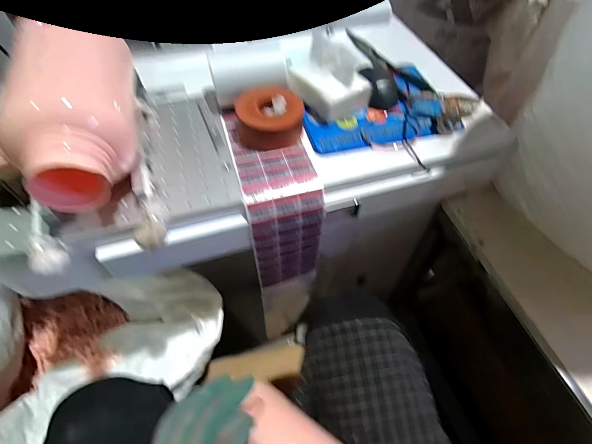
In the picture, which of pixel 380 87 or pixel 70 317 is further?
pixel 70 317

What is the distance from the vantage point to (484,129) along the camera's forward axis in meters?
0.55

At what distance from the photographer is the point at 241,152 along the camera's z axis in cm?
50.1

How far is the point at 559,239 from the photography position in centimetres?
47.7

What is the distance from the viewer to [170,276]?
0.68 m

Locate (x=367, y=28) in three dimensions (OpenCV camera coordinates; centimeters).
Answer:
(16.3, -43.6, 74.7)

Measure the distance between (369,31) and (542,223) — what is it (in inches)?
21.31

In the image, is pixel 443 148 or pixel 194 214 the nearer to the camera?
pixel 194 214

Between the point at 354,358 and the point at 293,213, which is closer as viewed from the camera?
the point at 354,358

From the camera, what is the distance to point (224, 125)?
53.7 cm

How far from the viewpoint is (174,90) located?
58.2 cm

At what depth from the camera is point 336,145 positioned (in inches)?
19.95

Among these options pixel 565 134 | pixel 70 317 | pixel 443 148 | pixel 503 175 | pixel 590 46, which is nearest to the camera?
pixel 590 46

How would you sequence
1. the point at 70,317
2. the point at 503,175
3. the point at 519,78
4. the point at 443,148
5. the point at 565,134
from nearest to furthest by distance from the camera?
the point at 565,134
the point at 443,148
the point at 503,175
the point at 519,78
the point at 70,317

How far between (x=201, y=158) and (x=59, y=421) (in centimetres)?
34.4

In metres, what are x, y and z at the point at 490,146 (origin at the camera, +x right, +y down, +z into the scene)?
(0.322, -0.125, 0.538)

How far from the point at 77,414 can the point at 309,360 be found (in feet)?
0.84

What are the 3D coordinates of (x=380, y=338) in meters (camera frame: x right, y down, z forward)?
(0.105, 0.143, 0.407)

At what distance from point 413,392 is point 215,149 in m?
0.41

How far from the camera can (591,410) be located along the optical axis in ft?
1.32

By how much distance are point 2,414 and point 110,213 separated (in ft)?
1.49

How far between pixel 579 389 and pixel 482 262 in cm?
20.0

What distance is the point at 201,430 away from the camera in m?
0.29
